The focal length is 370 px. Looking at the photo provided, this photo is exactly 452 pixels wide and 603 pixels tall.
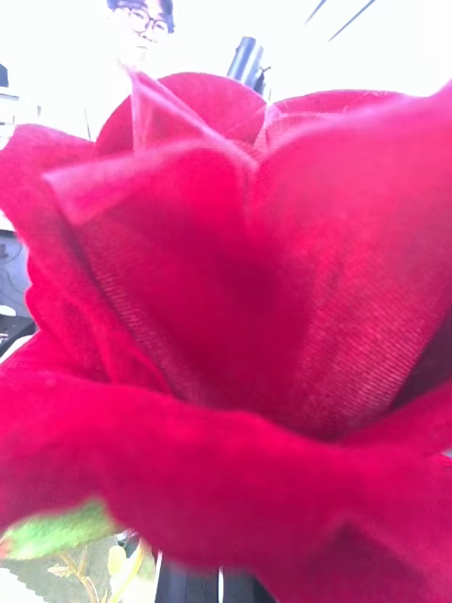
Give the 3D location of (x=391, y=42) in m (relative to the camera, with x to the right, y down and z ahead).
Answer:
(1.455, -2.254, 3.174)

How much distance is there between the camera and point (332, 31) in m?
3.46

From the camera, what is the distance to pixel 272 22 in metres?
3.41

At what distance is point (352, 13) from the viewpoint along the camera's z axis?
3.11m

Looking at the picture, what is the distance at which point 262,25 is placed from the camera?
343.3 cm

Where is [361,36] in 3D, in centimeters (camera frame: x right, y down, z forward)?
(126.4, -244.9, 336.3)

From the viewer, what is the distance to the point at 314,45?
3577 millimetres

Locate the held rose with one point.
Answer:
(226, 357)

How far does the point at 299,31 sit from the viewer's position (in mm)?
3491

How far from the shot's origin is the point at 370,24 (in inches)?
124.60

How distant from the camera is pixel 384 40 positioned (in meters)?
3.21
